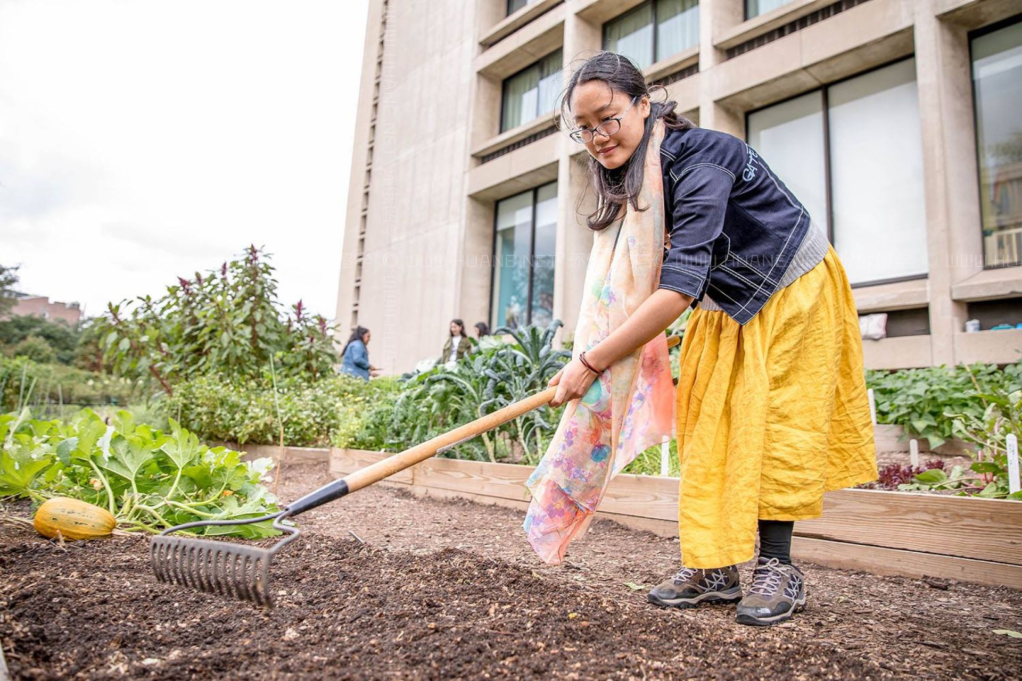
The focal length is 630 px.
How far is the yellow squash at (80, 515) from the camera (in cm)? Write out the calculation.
Edges: (33, 517), (115, 521)
Real span ≈ 28.8 cm
Apparent span = √((115 − 33)² + (521 − 517)²) = 82 px
Distance from the camera = focal length × real span ÷ apparent span = 630 × 28.8 ÷ 82 = 221.3 cm
